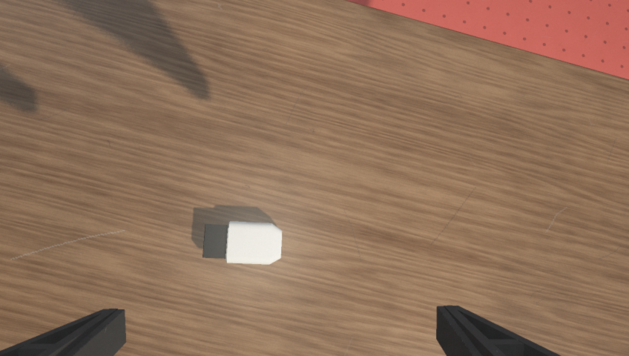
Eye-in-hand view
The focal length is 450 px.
<question>how far is the plug away from the gripper tips
(in cm)</question>
<answer>Approx. 11.6 centimetres.</answer>
<question>Figure out whether the surface at column 384, row 265 lies left or right of the hand.</question>
<answer>Right.</answer>
<question>Check whether the end effector's approach axis comes within 3 centimetres of the surface at column 233, row 281. (Y/N)</question>
<answer>N.</answer>
<question>Give the lateral move that would center the gripper on the surface at column 416, row 272. (in cm)</question>
<answer>Right: 6.9 centimetres.</answer>
<question>Along the approach axis, how far is the surface at column 416, row 272 ahead of the jaws (cm)?</question>
<answer>Approx. 13.4 centimetres.</answer>
